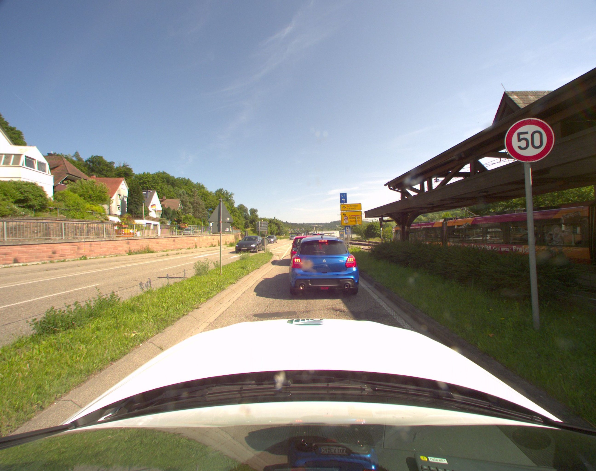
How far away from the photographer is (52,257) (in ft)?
41.6

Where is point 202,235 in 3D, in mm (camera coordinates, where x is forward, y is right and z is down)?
(26699, -11871, 149)

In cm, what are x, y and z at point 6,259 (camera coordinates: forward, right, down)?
(1096, -1455, 121)

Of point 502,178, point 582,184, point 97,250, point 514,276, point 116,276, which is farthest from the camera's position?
point 97,250

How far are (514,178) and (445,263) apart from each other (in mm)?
2522

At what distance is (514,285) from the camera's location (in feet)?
13.5

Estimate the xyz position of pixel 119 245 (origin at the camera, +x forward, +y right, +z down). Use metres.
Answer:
(16.54, -13.53, 0.83)

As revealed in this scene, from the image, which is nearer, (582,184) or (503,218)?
(582,184)

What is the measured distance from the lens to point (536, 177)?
16.9 ft

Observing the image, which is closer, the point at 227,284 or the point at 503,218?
the point at 227,284

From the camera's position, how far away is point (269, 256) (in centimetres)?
1339

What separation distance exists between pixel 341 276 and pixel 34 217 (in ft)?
80.0

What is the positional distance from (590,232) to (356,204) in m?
12.8

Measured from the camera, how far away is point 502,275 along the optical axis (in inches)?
170

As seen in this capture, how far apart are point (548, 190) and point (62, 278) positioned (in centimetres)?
1726

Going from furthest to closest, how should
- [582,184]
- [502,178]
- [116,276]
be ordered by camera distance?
[116,276] → [582,184] → [502,178]

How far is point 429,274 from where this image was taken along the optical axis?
7.09m

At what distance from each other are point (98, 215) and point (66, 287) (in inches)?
922

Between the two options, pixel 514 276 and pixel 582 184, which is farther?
pixel 582 184

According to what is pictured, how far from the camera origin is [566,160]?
3.75 meters

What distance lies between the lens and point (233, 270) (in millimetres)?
8348

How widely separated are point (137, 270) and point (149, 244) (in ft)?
33.8

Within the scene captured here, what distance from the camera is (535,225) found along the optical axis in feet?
43.9
